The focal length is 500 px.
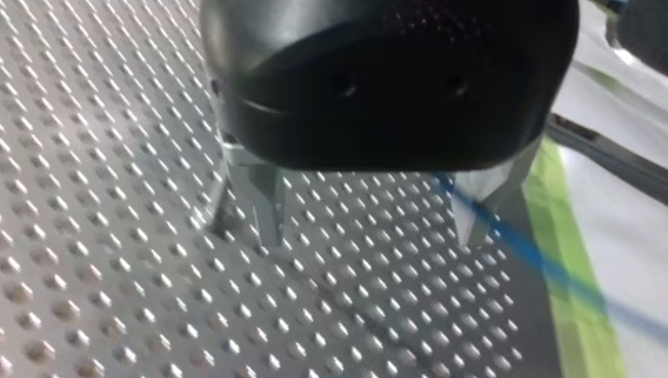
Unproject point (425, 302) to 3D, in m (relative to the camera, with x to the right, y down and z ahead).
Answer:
(0.054, 0.067, 0.298)

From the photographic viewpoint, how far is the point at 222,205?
0.271 m

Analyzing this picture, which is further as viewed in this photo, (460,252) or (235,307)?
(460,252)

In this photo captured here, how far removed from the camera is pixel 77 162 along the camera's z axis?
27.0 centimetres

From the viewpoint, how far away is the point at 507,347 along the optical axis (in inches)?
11.79

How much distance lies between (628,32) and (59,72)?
1.015m

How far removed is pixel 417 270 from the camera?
0.314 m

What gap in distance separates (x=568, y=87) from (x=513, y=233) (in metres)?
0.358

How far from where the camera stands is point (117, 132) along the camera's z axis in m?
0.296

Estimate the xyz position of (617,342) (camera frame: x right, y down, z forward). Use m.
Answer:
(0.193, 0.105, 0.343)

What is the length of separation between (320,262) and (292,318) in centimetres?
4.4

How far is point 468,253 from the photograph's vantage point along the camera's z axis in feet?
1.131

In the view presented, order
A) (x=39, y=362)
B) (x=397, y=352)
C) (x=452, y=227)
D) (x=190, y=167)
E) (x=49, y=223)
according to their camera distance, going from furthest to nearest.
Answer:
(x=452, y=227) → (x=190, y=167) → (x=397, y=352) → (x=49, y=223) → (x=39, y=362)

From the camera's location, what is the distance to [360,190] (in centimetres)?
34.6

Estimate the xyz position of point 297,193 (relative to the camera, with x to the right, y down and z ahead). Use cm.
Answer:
(-2.3, 0.3, 31.9)

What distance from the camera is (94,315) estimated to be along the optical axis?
0.217 meters

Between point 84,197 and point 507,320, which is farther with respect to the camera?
point 507,320

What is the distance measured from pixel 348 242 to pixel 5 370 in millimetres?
183

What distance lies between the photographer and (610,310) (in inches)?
14.31

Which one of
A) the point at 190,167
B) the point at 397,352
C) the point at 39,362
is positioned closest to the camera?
the point at 39,362

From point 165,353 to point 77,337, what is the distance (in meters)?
0.036

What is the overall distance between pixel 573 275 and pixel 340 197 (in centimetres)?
18.9

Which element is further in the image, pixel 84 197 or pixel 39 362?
pixel 84 197
